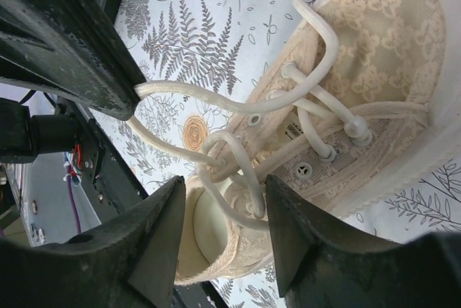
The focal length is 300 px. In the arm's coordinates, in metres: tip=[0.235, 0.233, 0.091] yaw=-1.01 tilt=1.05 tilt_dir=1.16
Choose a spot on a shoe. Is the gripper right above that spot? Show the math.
Shoe: pixel (388, 82)
Spot straight below the gripper: (236, 177)
Error right in the image ~ 0.056 m
Error up in the image ~ 0.046 m
Image right, in the arm's axes = (cos(yaw), sin(yaw)) = (cos(-1.01), sin(-1.01)) = (0.532, -0.847)
Image up, in the arm's axes = (-sin(yaw), cos(yaw)) = (0.847, 0.532)
Move = error right * image right + error up * image up = 0.056 * (0.532, -0.847) + 0.046 * (0.847, 0.532) = (0.069, -0.023) m
New position = tip + move = (0.235, 0.233) + (0.069, -0.023) = (0.304, 0.210) m
Length of the move = sqrt(0.069**2 + (-0.023)**2) = 0.073 m
Lined up (within 0.02 m)? 0.073 >= 0.02, so no
